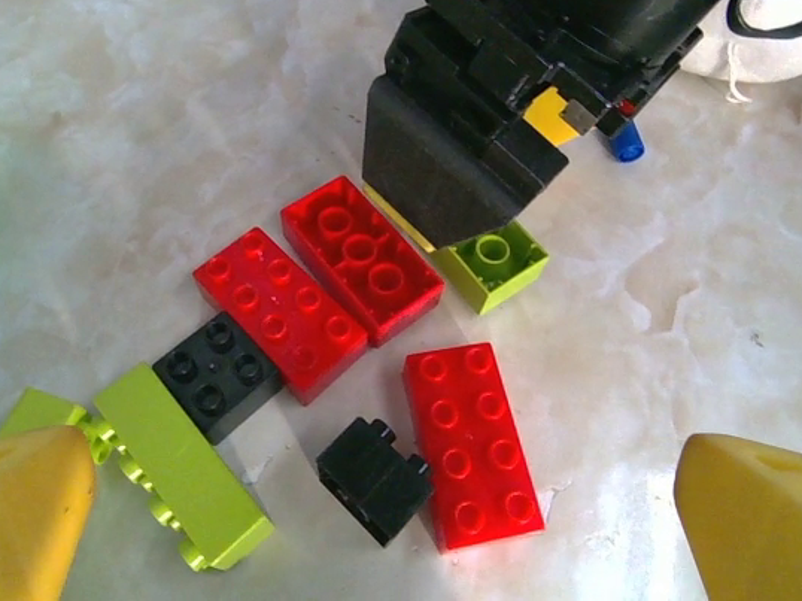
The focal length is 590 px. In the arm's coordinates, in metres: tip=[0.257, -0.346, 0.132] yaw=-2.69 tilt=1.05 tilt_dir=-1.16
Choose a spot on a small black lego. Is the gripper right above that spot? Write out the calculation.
Small black lego: pixel (374, 479)
Spot straight below the gripper: (358, 553)
Offset right in the image ≈ 0.003 m
Offset up in the image ≈ 0.016 m
Image right, in the arm's axes = (cos(yaw), sin(yaw)) = (cos(-2.69), sin(-2.69)) = (-0.900, -0.436)
Image up, in the arm's axes = (-sin(yaw), cos(yaw)) = (0.436, -0.900)
Move = offset right × image right + offset up × image up = 0.003 × (-0.900, -0.436) + 0.016 × (0.436, -0.900) = (0.004, -0.016) m
New position = tip + move = (0.257, -0.346) + (0.004, -0.016) = (0.261, -0.362) m
Distance to move = √(0.004² + (-0.016)²) = 0.016 m
Lined up (within 0.02 m)? 0.016 < 0.02, so yes
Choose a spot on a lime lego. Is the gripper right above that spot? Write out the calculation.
Lime lego: pixel (497, 261)
Spot straight below the gripper: (358, 553)
Offset right in the image ≈ 0.049 m
Offset up in the image ≈ 0.097 m
Image right, in the arm's axes = (cos(yaw), sin(yaw)) = (cos(-2.69), sin(-2.69)) = (-0.900, -0.436)
Image up, in the arm's axes = (-sin(yaw), cos(yaw)) = (0.436, -0.900)
Move = offset right × image right + offset up × image up = 0.049 × (-0.900, -0.436) + 0.097 × (0.436, -0.900) = (-0.002, -0.109) m
New position = tip + move = (0.257, -0.346) + (-0.002, -0.109) = (0.255, -0.455) m
Distance to move = √((-0.002)² + (-0.109)²) = 0.109 m
Lined up (within 0.02 m)? 0.109 ≥ 0.02, so no
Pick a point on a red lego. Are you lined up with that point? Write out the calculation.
Red lego: pixel (479, 445)
Spot straight below the gripper: (358, 553)
Offset right in the image ≈ 0.038 m
Offset up in the image ≈ 0.030 m
Image right, in the arm's axes = (cos(yaw), sin(yaw)) = (cos(-2.69), sin(-2.69)) = (-0.900, -0.436)
Image up, in the arm's axes = (-sin(yaw), cos(yaw)) = (0.436, -0.900)
Move = offset right × image right + offset up × image up = 0.038 × (-0.900, -0.436) + 0.030 × (0.436, -0.900) = (-0.021, -0.044) m
New position = tip + move = (0.257, -0.346) + (-0.021, -0.044) = (0.236, -0.390) m
Distance to move = √((-0.021)² + (-0.044)²) = 0.049 m
Lined up (within 0.02 m)? 0.049 ≥ 0.02, so no
